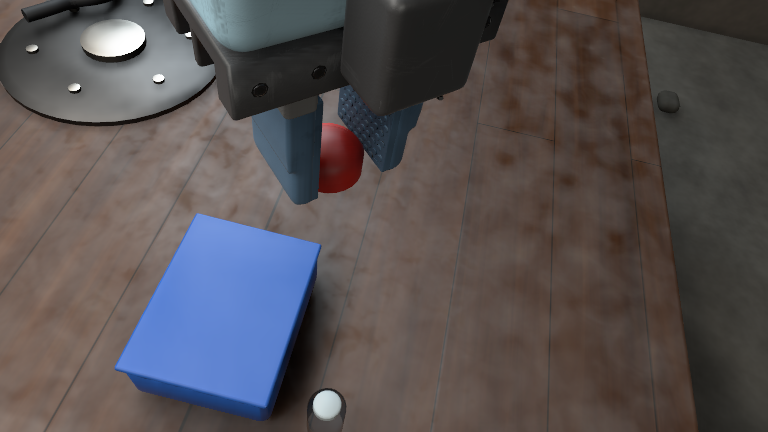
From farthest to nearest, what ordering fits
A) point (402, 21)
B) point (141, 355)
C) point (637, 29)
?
1. point (637, 29)
2. point (141, 355)
3. point (402, 21)

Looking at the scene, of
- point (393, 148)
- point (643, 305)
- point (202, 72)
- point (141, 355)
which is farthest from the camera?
point (202, 72)

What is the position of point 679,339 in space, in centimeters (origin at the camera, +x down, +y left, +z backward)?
(14.8, -35.4, -65.2)

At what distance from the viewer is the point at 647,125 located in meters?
0.88

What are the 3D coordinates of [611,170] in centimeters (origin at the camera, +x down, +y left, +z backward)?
(-6.8, -33.8, -80.8)

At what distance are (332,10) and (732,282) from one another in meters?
1.92

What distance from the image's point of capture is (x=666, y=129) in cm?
208.5

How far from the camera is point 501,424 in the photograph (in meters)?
0.57

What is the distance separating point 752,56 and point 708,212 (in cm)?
108.3

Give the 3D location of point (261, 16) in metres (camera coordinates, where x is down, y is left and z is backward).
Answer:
(-0.046, 0.028, -0.126)

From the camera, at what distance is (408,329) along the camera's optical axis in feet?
2.03

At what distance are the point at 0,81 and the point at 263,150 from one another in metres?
0.76

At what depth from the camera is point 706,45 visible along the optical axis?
246.4cm

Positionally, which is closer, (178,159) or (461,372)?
(461,372)

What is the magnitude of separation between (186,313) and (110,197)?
0.24 m

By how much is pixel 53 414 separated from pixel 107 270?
0.16m

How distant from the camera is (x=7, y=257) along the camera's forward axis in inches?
24.06

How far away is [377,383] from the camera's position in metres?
0.58

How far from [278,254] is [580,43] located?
718mm

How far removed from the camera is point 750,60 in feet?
7.99

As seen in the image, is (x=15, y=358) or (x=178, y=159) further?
(x=178, y=159)

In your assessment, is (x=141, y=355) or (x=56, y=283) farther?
(x=56, y=283)

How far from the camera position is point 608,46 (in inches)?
39.23
